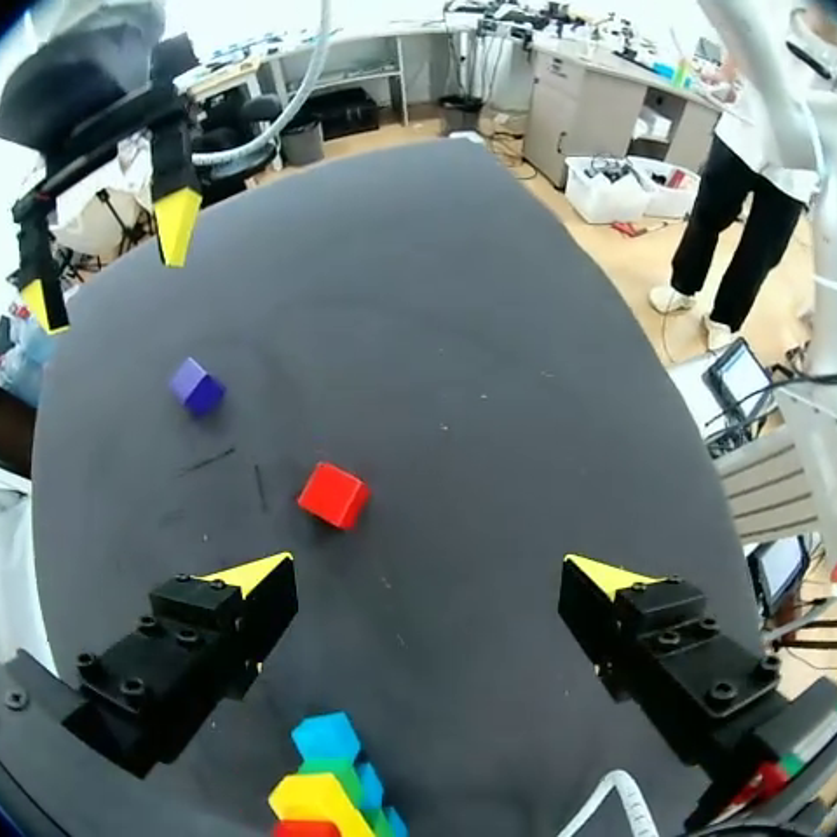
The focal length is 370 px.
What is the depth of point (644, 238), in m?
1.371
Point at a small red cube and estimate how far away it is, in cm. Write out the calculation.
Position in the image: (333, 496)
Endpoints: (322, 518), (346, 471)
Size in pixels = √((346 − 322)² + (518 − 471)²) = 53 px
Physical size ≈ 3.2 cm
Distance from the camera = focal length × physical size / size in pixels = 370 × 3.2 / 53 = 22.3 cm
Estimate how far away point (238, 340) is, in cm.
28.8
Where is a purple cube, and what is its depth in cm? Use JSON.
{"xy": [197, 391], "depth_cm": 24.3}
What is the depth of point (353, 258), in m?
0.316
